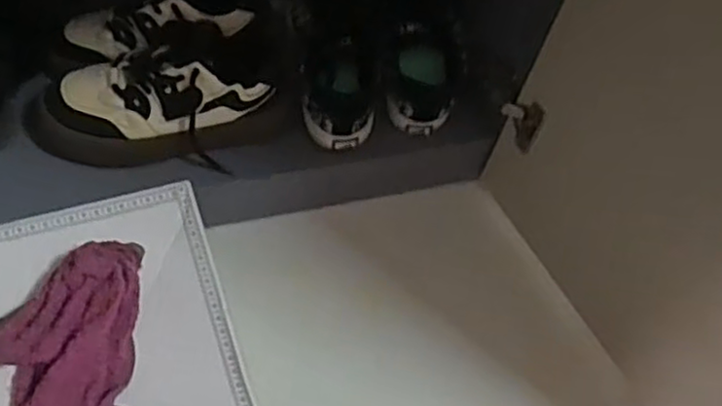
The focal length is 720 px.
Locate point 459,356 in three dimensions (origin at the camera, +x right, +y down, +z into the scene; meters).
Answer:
(0.095, 0.156, 0.791)

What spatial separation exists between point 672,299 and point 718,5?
0.884ft

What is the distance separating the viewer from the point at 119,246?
1.904ft

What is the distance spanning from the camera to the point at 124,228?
0.61 m

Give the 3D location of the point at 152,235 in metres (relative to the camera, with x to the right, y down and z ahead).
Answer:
(-0.183, 0.027, 0.608)

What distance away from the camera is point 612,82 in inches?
30.30

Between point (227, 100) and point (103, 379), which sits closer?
point (103, 379)

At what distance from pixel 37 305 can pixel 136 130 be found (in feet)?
0.74

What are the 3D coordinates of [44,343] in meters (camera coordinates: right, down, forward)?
(-0.243, 0.106, 0.528)

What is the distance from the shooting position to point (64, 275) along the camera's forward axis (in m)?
0.54

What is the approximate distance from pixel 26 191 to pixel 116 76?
7.31 inches

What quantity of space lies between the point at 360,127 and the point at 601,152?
242 mm

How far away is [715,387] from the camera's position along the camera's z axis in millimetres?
677

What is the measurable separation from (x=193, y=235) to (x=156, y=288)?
0.06 m

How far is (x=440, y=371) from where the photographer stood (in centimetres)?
78.4

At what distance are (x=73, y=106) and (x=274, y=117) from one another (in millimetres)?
207

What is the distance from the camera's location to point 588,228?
0.78m

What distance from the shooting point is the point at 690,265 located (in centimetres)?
68.8

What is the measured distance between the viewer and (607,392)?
784 mm
